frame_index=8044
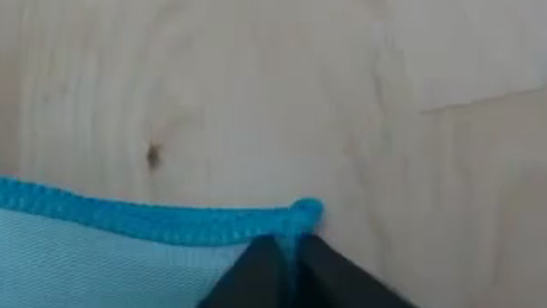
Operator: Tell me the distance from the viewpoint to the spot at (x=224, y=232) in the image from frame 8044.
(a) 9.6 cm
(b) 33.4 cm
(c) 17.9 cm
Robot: a
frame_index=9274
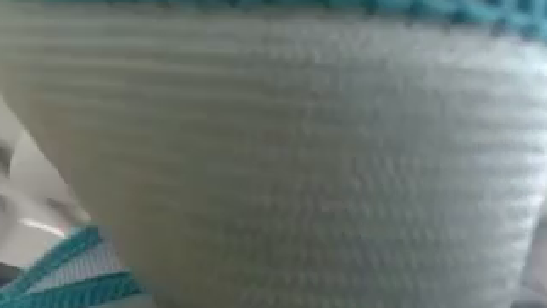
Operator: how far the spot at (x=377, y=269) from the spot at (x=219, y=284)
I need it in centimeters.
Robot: 1.5 cm
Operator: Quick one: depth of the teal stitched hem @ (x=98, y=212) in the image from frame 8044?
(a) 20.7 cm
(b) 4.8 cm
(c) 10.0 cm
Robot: c
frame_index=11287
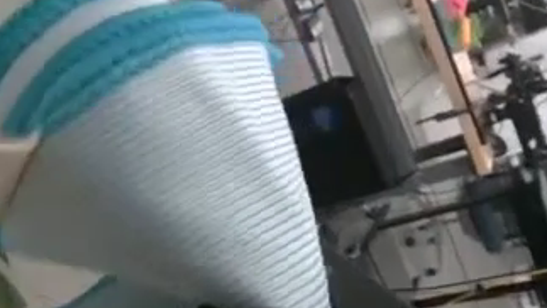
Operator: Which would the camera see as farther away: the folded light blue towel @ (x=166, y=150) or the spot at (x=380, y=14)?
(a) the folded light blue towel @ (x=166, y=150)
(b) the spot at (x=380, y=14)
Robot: b
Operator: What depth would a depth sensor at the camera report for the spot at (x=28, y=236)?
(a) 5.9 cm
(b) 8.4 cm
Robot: b
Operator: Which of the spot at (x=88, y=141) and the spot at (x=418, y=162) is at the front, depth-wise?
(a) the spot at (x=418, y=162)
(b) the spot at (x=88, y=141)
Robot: b
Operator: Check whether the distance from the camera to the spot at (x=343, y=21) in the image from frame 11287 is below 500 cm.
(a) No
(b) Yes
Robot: b
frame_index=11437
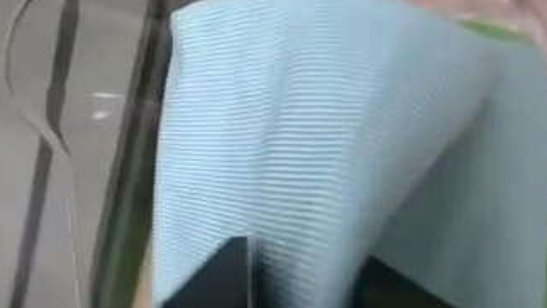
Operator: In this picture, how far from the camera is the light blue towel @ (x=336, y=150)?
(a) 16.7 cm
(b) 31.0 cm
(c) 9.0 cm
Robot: c
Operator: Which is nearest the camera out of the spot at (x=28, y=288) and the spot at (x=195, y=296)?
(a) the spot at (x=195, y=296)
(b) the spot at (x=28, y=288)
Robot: a
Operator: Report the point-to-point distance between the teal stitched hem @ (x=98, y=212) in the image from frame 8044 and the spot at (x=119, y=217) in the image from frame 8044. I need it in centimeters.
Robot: 0.4 cm
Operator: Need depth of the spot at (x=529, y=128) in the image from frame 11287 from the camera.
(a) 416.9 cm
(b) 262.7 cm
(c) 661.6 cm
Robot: b
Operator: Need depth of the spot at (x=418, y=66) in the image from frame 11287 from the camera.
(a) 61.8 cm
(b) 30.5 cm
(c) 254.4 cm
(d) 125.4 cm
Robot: c
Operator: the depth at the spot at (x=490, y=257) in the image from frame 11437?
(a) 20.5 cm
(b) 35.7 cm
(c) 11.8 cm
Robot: c
